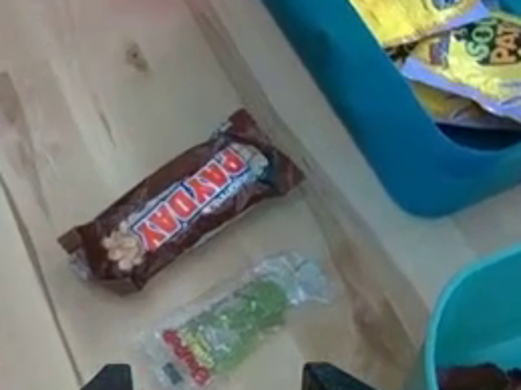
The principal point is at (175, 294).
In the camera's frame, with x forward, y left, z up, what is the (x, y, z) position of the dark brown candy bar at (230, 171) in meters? (0.272, -0.024, 0.048)
